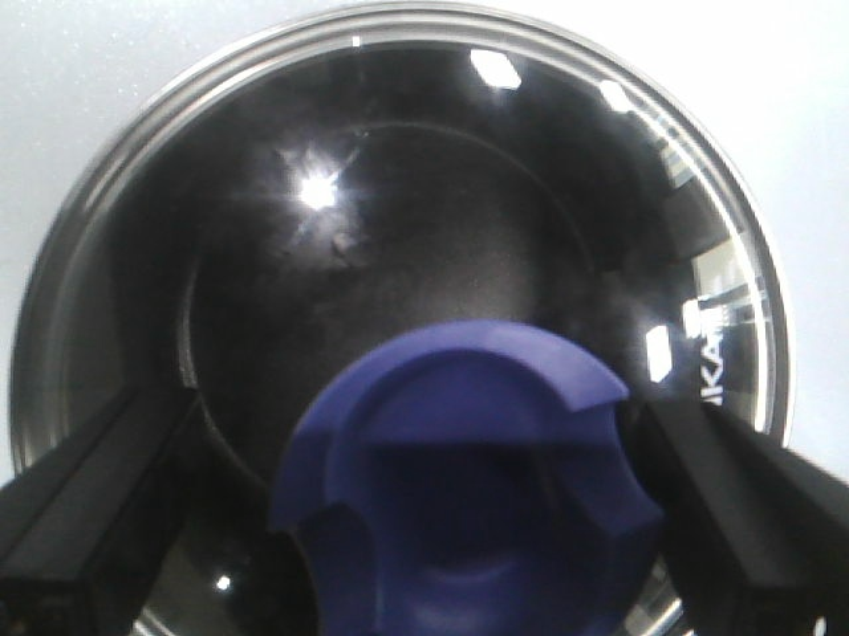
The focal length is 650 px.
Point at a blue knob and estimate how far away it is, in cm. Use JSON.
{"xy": [458, 496], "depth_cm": 9.8}
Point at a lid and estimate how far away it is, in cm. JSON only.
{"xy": [376, 172], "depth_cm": 21.0}
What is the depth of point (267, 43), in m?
0.148
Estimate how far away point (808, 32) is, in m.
0.235
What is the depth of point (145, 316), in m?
0.188
